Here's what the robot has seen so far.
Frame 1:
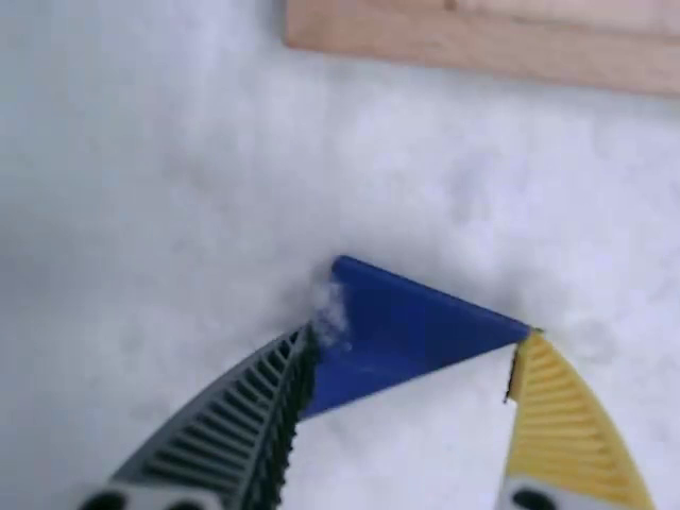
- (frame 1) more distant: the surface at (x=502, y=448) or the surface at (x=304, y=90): the surface at (x=502, y=448)
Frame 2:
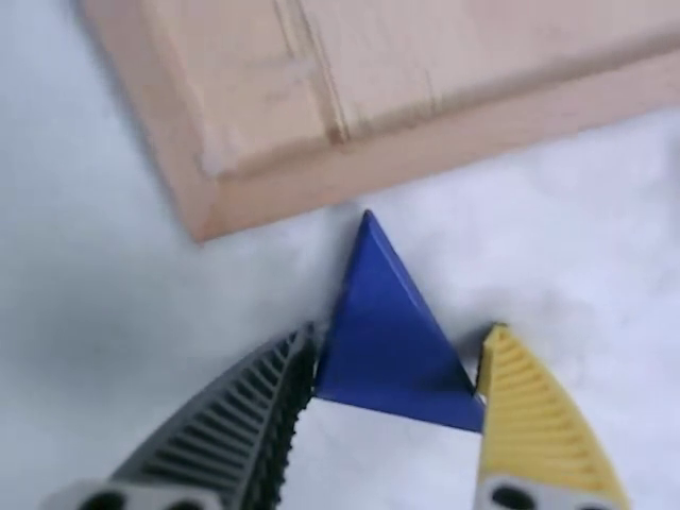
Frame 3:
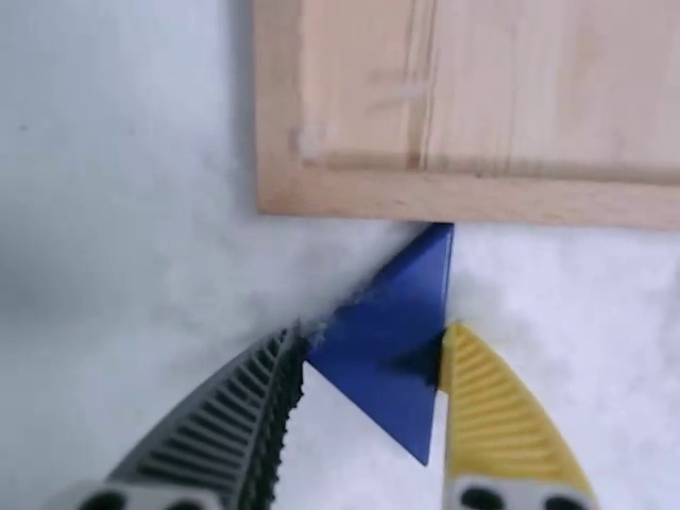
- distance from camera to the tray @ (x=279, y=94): 10.7 cm
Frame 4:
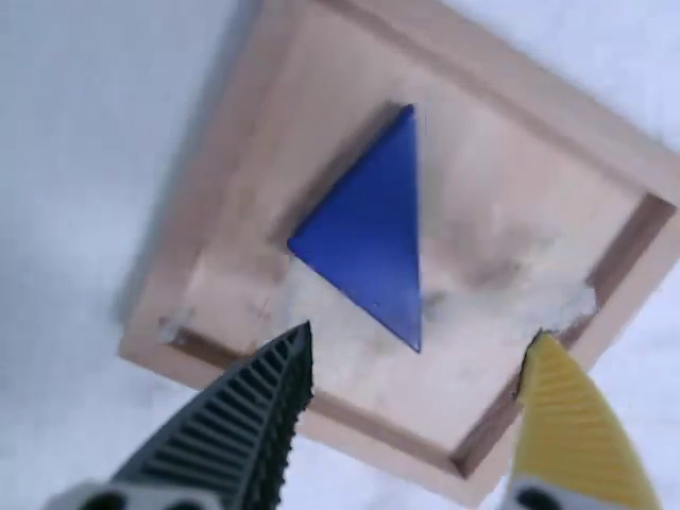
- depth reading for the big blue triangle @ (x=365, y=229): 13.4 cm
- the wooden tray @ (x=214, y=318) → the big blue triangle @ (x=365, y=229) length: 5.4 cm
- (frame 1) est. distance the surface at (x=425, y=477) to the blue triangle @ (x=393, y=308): 5.8 cm
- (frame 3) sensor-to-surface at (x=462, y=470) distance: 8.4 cm
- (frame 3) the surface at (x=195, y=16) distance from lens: 10.3 cm
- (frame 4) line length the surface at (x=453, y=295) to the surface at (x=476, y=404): 4.0 cm
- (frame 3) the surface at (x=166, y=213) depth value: 11.7 cm
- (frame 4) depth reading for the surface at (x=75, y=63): 12.1 cm
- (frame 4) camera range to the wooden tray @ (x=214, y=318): 14.5 cm
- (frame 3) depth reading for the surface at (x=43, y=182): 11.6 cm
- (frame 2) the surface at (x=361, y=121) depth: 9.9 cm
